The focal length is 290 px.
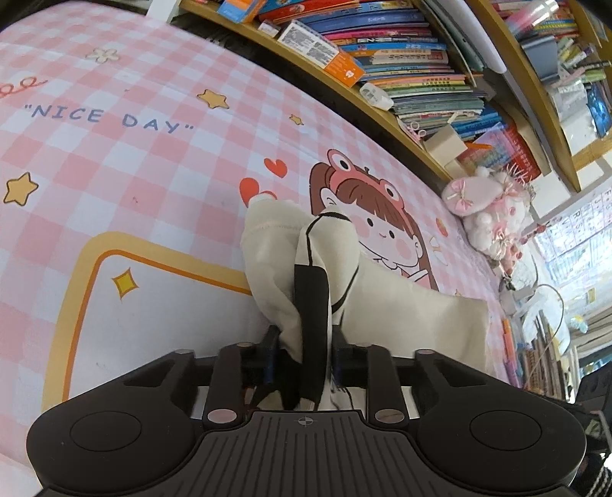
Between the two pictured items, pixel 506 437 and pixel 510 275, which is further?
pixel 510 275

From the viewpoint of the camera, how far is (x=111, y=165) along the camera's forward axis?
0.14m

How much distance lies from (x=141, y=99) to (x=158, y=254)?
149 millimetres

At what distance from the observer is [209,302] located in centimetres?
15.2

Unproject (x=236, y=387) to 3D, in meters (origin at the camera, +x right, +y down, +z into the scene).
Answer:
(-0.019, 0.034, 0.072)

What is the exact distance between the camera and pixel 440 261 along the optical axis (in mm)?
380

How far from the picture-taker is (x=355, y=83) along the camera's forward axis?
42.5 cm

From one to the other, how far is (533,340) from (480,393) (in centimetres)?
65.1

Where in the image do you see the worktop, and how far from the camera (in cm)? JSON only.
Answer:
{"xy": [114, 161], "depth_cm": 14.8}

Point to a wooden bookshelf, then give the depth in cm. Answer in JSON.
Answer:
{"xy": [383, 114], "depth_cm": 43.0}

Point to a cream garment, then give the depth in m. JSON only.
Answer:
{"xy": [275, 268], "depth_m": 0.145}

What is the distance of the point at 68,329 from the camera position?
9.7cm

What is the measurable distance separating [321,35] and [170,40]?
0.23 m

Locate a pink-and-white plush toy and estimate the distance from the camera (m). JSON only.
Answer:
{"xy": [485, 203], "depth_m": 0.481}

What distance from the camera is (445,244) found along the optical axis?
1.391 feet

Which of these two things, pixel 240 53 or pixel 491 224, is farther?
pixel 491 224

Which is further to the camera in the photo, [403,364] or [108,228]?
[108,228]

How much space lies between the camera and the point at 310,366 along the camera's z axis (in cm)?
11.9

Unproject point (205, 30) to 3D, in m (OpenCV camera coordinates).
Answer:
(-0.164, -0.375, 0.321)

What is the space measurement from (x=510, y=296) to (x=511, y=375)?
19.5 cm

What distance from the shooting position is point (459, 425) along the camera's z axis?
5.1 cm
